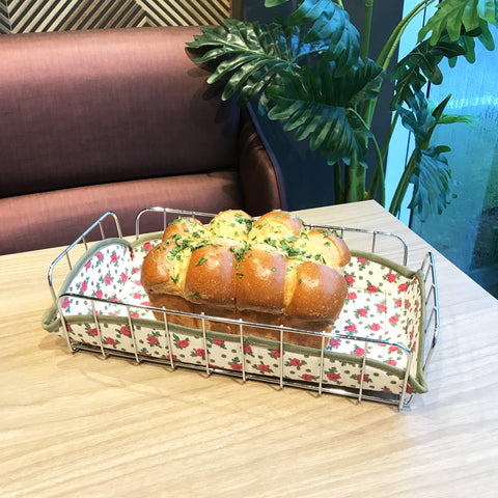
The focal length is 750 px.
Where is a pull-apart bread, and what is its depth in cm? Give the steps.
Pixel: (249, 273)
Opposite edges: (143, 265), (344, 281)
Apparent span = sqrt((344 - 143)^2 + (281 - 265)^2) = 202 px
Physical span: about 20.0 cm
Distance from the camera = focal length * physical span / apparent span = 750 * 20.0 / 202 = 74.3 cm
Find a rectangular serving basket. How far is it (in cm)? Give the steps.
Pixel: (341, 363)
Opposite edges: (52, 295), (435, 338)
Apparent span = sqrt((435 - 52)^2 + (338 - 295)^2) = 385 px
Physical span: about 38.5 cm
Distance from the camera = focal length * physical span / apparent span = 750 * 38.5 / 385 = 75.0 cm
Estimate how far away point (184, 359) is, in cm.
74.3
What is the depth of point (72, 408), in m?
0.720
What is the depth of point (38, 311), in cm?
83.1
